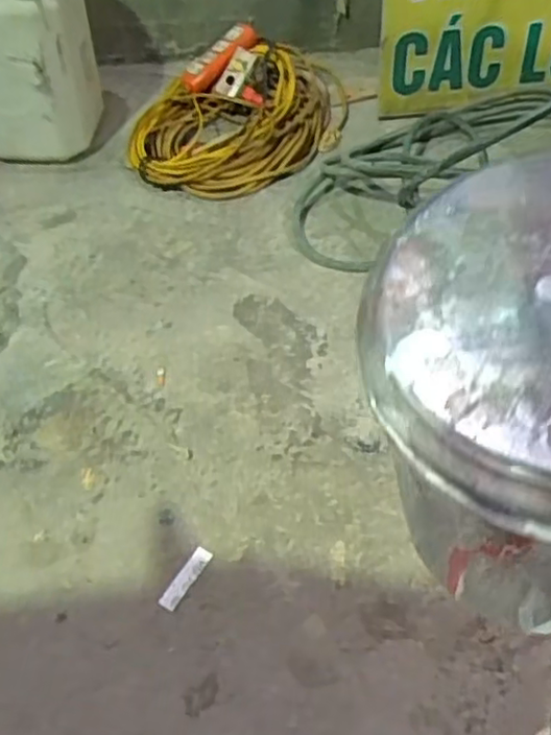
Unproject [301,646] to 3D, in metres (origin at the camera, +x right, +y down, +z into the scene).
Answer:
(0.035, 0.384, 0.958)

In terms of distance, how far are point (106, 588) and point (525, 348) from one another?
100.6cm

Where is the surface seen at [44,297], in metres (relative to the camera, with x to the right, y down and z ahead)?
(-0.427, -0.129, 1.323)

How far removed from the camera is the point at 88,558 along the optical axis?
1057 millimetres

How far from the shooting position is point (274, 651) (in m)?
0.96

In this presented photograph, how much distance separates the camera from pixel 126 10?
1556 millimetres

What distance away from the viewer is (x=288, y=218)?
1412mm

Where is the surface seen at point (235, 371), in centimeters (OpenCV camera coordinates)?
(-6.9, 0.7, 121.7)

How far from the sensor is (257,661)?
954 mm

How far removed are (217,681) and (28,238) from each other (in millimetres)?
918

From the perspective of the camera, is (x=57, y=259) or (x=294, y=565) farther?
(x=57, y=259)

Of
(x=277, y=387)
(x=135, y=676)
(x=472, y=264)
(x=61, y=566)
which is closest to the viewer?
(x=472, y=264)

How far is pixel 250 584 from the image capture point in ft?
3.37

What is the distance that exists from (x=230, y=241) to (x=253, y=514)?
568mm

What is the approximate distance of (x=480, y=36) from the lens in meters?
1.47

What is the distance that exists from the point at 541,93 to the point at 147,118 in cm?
86.2

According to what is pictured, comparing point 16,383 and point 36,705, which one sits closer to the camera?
point 36,705

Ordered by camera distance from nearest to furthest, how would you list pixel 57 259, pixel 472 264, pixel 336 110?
1. pixel 472 264
2. pixel 57 259
3. pixel 336 110

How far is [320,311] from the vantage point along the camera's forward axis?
1273 mm

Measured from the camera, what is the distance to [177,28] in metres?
1.64

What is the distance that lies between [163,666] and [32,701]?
0.594 feet

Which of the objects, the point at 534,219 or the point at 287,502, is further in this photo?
the point at 287,502

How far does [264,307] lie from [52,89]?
1.894 feet
